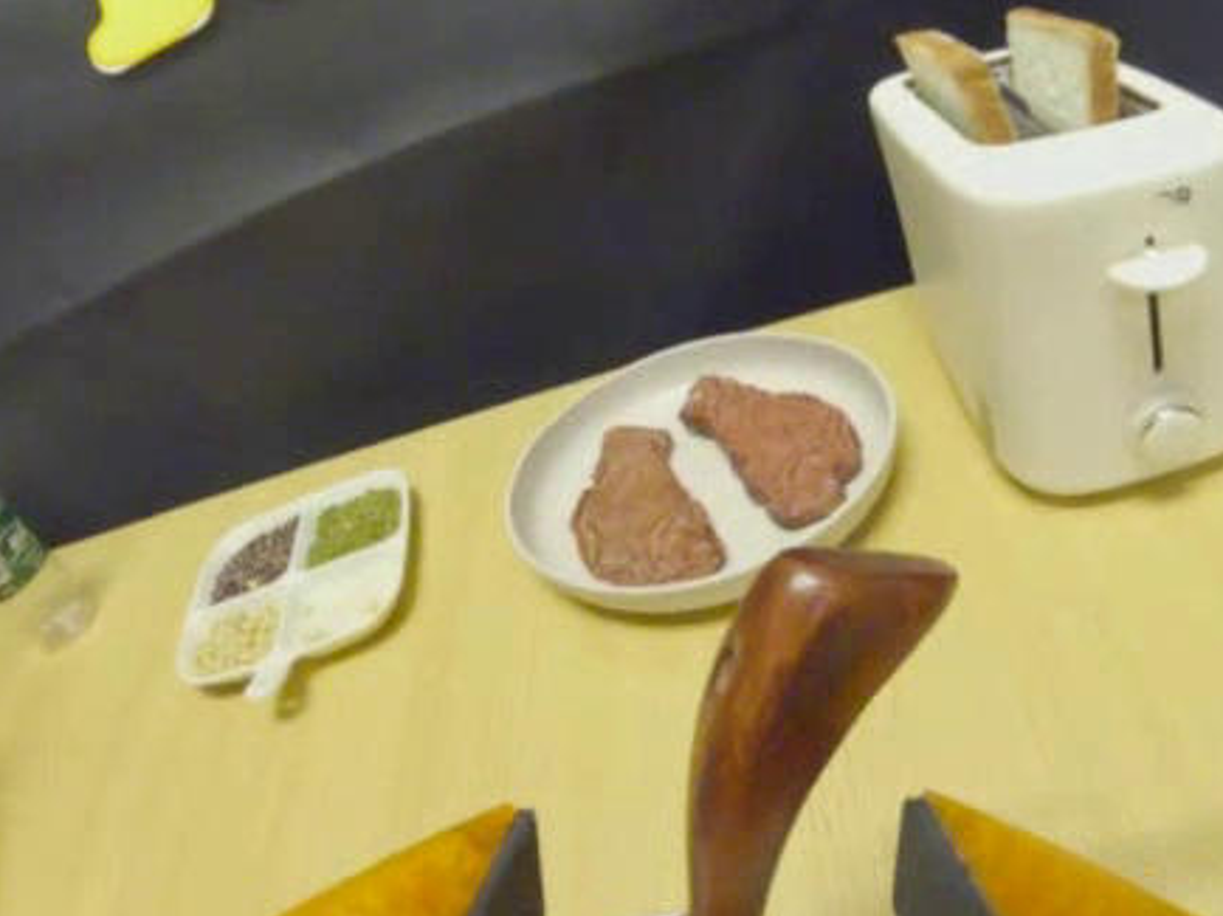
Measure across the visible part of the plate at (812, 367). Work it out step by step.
Actual span ≈ 20.8 cm
Edges: (532, 566), (877, 374)
Span in the image = √((877 - 532)² + (566 - 374)²) = 395 px
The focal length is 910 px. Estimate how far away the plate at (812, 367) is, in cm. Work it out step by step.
Distance from the camera = focal length × actual span / span in the image = 910 × 20.8 / 395 = 47.9 cm
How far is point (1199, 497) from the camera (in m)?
0.339
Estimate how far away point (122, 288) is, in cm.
62.8
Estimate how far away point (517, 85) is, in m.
0.577
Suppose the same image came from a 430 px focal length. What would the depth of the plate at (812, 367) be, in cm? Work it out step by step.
Distance from the camera = focal length × actual span / span in the image = 430 × 20.8 / 395 = 22.6 cm
